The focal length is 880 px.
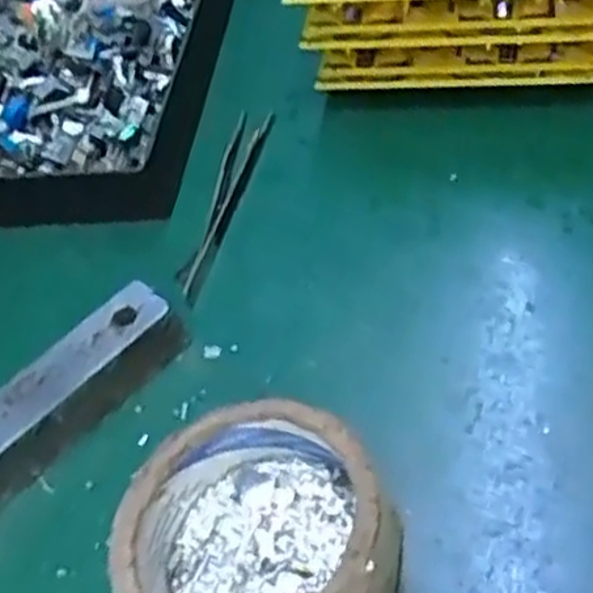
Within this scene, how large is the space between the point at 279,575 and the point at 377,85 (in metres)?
0.24

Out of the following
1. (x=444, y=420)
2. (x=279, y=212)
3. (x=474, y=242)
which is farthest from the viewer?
(x=279, y=212)

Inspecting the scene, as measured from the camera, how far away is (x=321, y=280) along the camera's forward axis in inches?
15.63

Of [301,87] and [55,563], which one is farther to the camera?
[301,87]

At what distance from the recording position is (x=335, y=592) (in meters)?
0.27

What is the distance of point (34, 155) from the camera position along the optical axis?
463mm

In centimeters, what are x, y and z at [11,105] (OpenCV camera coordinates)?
(-14.0, -9.7, 47.4)

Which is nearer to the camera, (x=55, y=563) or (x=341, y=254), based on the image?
(x=55, y=563)

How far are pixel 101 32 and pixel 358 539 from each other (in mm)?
319

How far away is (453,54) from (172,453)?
0.745ft

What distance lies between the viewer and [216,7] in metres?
0.50

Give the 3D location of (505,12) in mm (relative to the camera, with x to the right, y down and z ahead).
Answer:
(96, -131, 390)

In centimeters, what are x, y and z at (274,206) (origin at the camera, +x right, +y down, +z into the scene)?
(-0.9, -4.4, 43.2)

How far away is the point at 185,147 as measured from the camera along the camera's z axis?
0.45 metres

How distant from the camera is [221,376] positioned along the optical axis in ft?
1.24

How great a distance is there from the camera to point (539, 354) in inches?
13.57

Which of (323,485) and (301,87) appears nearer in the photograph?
(323,485)

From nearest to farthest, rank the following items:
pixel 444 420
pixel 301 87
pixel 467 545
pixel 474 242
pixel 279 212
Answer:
pixel 467 545
pixel 444 420
pixel 474 242
pixel 279 212
pixel 301 87

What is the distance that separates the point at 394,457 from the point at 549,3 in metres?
0.21

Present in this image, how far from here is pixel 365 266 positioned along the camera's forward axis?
1.294 ft

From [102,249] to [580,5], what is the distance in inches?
9.80

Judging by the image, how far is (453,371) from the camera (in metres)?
0.35
